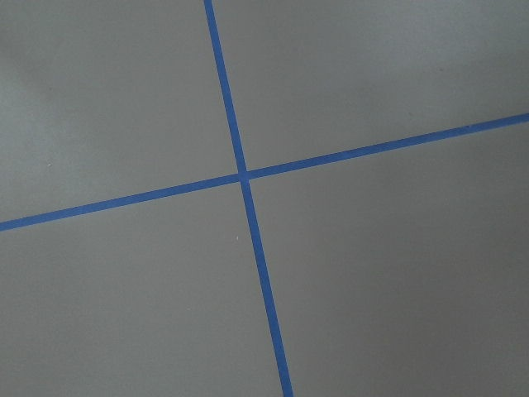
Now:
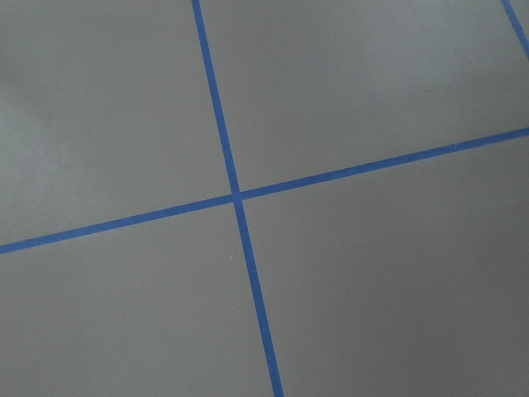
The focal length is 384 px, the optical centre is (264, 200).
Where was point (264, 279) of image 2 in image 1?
[271, 261]
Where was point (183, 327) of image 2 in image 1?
[188, 309]
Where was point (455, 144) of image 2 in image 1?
[470, 125]
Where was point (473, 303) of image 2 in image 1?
[485, 289]
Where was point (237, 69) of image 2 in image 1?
[245, 44]
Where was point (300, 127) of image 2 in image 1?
[310, 106]
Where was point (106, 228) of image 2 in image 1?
[108, 207]
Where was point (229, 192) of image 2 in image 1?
[235, 171]
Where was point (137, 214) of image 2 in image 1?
[140, 193]
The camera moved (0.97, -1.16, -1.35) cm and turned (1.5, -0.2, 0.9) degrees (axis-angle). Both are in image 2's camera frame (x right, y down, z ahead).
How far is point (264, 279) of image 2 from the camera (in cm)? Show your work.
Match in image 1: (271, 261)
Lens distortion: small
With the camera's turn undone = (271, 261) rotated by (-1.5, 0.2, -0.9) degrees = (273, 271)
Shift in x = 273 − 264 = 9 px, too small to triangulate
Depth ≈ 42.9 cm
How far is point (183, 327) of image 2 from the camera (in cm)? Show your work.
Match in image 1: (188, 309)
Lens distortion: small
With the camera's turn undone = (188, 309) rotated by (-1.5, 0.2, -0.9) degrees = (191, 321)
Shift in x = 191 − 183 = 8 px, too small to triangulate
Depth ≈ 41.9 cm
